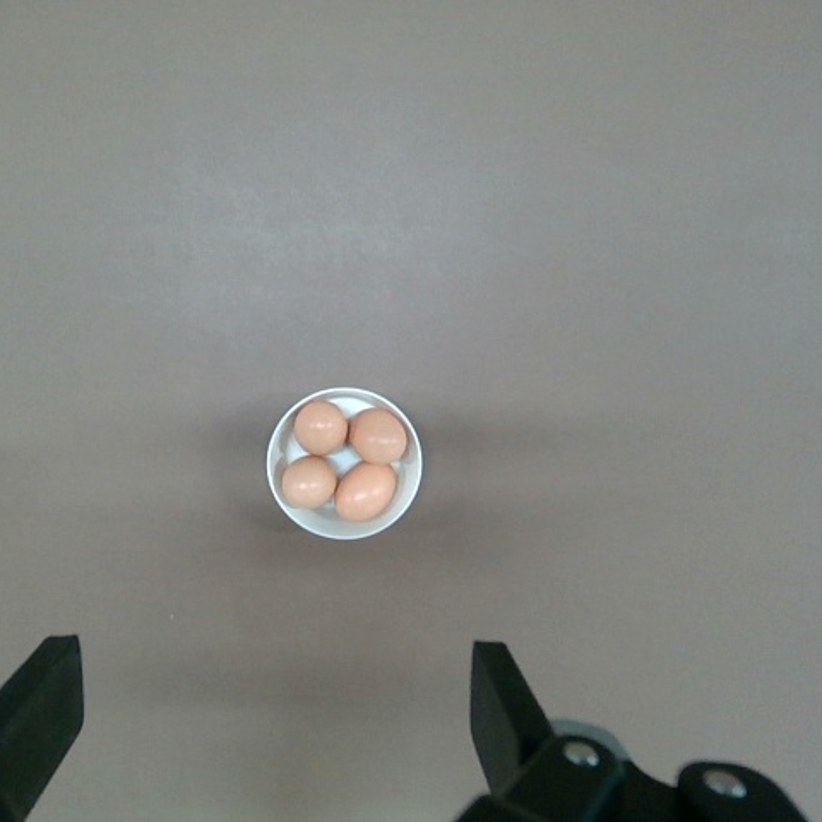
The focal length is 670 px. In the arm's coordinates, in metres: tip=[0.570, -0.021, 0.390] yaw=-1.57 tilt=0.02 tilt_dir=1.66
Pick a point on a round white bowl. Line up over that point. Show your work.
Round white bowl: at (283, 490)
Where the gripper would land: (315, 439)
Offset right in the picture ≈ -0.026 m
Offset up in the picture ≈ -0.041 m
Picture right, in the arm's axes = (cos(yaw), sin(yaw)) = (cos(-1.57), sin(-1.57)) = (0.001, -1.000)
Picture up, in the arm's axes = (-sin(yaw), cos(yaw)) = (1.000, 0.001)
Move = offset right * picture right + offset up * picture up = -0.026 * (0.001, -1.000) + (-0.041) * (1.000, 0.001) = (-0.041, 0.026) m
Target = tip + move = (0.570, -0.021) + (-0.041, 0.026) = (0.529, 0.005) m
Distance to move = sqrt((-0.041)^2 + 0.026^2) = 0.049 m
Lined up before the move (within 0.02 m)? 0.049 >= 0.02, so no
